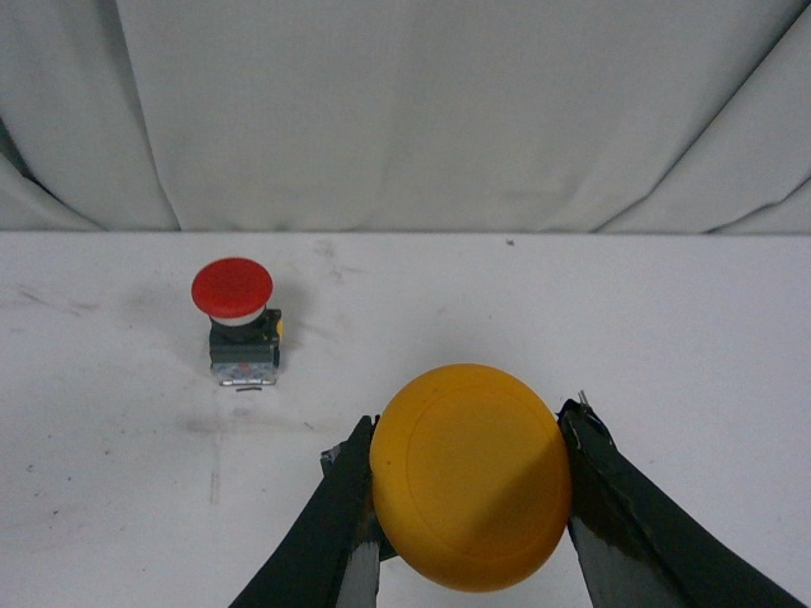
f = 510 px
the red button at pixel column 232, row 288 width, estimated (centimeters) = 3.8
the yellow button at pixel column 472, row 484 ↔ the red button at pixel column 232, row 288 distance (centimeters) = 19.5
